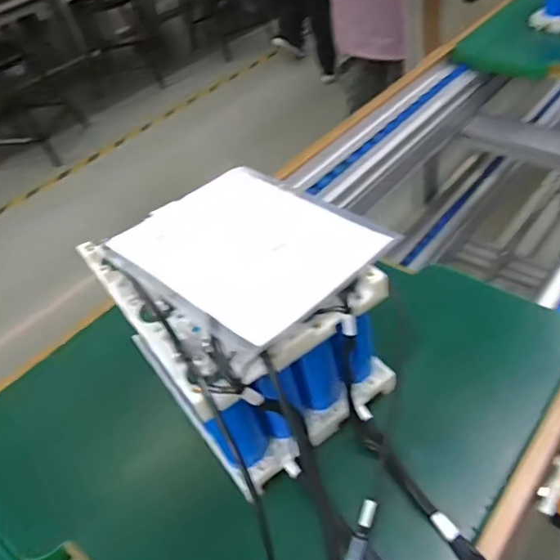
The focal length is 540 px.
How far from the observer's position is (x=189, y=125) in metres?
2.68

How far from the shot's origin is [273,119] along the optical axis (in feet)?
8.60

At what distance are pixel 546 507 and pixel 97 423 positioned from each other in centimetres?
46.4

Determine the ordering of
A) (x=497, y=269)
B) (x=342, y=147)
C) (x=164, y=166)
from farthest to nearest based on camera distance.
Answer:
(x=164, y=166) > (x=497, y=269) > (x=342, y=147)

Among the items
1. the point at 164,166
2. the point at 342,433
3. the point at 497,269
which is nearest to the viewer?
the point at 342,433

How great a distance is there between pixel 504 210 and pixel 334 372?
108.4 centimetres

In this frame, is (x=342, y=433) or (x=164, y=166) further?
(x=164, y=166)

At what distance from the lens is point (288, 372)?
0.46 metres

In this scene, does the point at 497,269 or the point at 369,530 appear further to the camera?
the point at 497,269

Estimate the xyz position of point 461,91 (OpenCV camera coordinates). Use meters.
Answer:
(0.363, -0.375, 1.027)

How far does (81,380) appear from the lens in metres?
0.62

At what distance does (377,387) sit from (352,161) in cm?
47.8

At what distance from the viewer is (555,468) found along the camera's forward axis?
0.49 m

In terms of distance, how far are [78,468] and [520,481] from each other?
43.4 cm

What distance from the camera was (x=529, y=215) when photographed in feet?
4.49

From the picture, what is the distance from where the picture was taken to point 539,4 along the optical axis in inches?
39.23

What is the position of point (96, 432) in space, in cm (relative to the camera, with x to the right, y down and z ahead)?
(-18.5, 16.1, 61.0)

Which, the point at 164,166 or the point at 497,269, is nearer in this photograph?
the point at 497,269

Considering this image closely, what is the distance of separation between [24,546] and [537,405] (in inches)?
19.44

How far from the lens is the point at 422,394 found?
523mm

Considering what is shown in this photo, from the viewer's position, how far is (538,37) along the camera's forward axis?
1017 mm

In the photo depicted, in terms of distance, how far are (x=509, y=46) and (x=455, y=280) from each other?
671 millimetres

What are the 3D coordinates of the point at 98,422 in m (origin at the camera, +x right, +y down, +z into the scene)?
(-0.185, 0.151, 0.614)
